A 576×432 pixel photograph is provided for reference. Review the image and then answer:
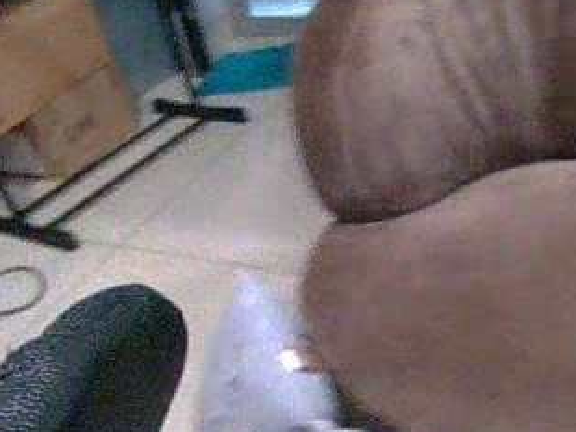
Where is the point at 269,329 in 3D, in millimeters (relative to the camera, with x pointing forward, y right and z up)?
(847, -19, -128)

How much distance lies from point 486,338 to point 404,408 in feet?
0.339

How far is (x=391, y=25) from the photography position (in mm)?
896

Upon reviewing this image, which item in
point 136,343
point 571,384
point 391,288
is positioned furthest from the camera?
point 391,288

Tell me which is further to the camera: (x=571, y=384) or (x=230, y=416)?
(x=230, y=416)

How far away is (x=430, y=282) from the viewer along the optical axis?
0.786 m

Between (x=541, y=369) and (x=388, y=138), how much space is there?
0.354 m

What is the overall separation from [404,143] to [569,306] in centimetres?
30.3

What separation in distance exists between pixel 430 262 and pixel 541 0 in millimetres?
367

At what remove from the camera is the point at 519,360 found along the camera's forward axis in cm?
67.0

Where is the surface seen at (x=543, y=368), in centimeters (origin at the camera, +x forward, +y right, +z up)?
(65.6, 23.2, -13.8)

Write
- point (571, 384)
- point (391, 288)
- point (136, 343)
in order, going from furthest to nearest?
point (391, 288), point (571, 384), point (136, 343)

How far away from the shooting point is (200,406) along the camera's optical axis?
2.900 feet

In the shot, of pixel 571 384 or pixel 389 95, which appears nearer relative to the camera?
pixel 571 384

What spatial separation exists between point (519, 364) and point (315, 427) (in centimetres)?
20.5

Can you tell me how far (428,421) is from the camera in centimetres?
68.2

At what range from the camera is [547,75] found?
0.944 m

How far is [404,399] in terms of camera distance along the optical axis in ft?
2.317

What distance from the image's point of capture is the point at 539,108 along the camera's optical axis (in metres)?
0.960

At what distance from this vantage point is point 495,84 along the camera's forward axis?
0.945m

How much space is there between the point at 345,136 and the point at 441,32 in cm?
17.6

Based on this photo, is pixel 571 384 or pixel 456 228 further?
pixel 456 228

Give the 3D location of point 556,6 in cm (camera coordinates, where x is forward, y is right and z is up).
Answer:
(91.9, 33.1, 25.6)
